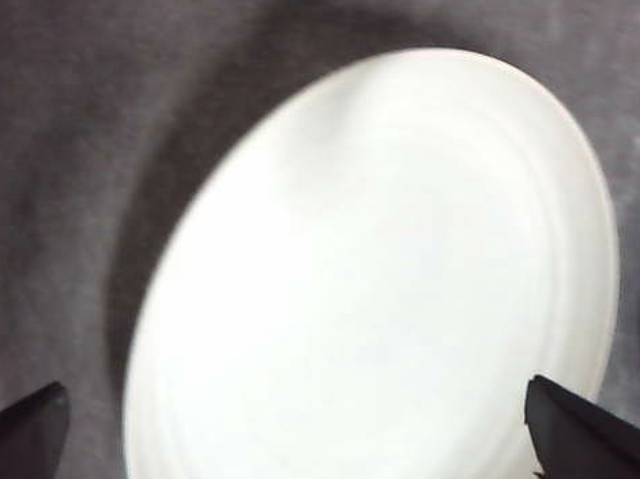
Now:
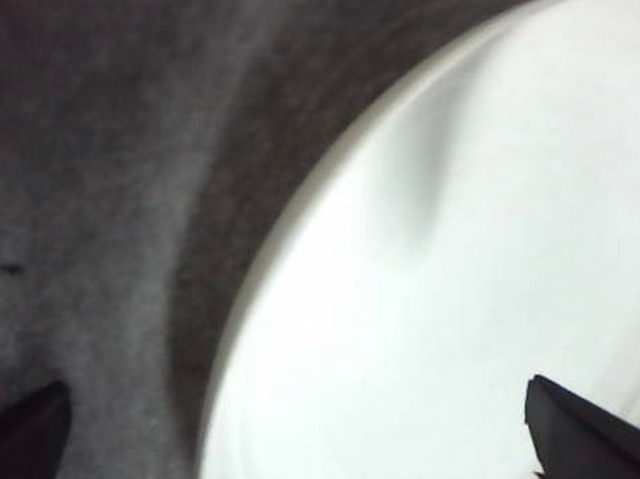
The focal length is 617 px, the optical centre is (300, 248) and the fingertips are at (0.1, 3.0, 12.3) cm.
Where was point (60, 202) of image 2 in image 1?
[19, 224]
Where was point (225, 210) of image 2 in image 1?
[144, 231]
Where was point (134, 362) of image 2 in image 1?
[79, 351]
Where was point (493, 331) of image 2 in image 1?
[384, 331]
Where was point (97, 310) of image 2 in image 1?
[49, 308]
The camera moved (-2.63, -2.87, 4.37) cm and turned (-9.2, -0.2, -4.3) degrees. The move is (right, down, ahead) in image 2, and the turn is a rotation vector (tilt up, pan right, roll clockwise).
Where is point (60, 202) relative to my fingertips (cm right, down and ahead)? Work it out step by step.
Same point in image 1: (19, 224)
Lens distortion: small
With the camera's turn undone = (19, 224) rotated by (9.2, 0.2, 4.3) degrees = (22, 102)
Parallax in y = 102 − 202 = -100 px
Pixels from centre = 102 − 248 = -146 px
Depth = (focal length × move down − pixels from centre × move ahead) ÷ parallax = (617 × (-2.87) − (-146) × 4.37) ÷ (-100) = (-1770.79 − (-638.02)) ÷ (-100) = -1132.77 ÷ (-100) = 11.3 cm
Right of the camera = (x − centre x) × depth ÷ focal length = (60 − 300) × 11.3 ÷ 617 = -4.4 cm
Down from the camera = (y − centre y) × depth ÷ focal length = (202 − 248) × 11.3 ÷ 617 = -0.8 cm
Offset = (right, down, depth) − fingertips = (-4.4, -0.8, 11.3) − (0.1, 3.0, 12.3) = (-4.5, -3.8, -1.0) cm
Between the fingers? no
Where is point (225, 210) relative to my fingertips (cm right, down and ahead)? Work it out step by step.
Same point in image 1: (144, 231)
Lens distortion: small
With the camera's turn undone = (144, 231) rotated by (9.2, 0.2, 4.3) degrees = (149, 119)
Parallax in y = 119 − 210 = -91 px
Pixels from centre = 119 − 248 = -129 px
Depth = (focal length × move down − pixels from centre × move ahead) ÷ parallax = (617 × (-2.87) − (-129) × 4.37) ÷ (-91) = (-1770.79 − (-563.73)) ÷ (-91) = -1207.06 ÷ (-91) = 13.3 cm
Right of the camera = (x − centre x) × depth ÷ focal length = (225 − 300) × 13.3 ÷ 617 = -1.6 cm
Down from the camera = (y − centre y) × depth ÷ focal length = (210 − 248) × 13.3 ÷ 617 = -0.8 cm
Offset = (right, down, depth) − fingertips = (-1.6, -0.8, 13.3) − (0.1, 3.0, 12.3) = (-1.7, -3.8, 1.0) cm
Between the fingers? no
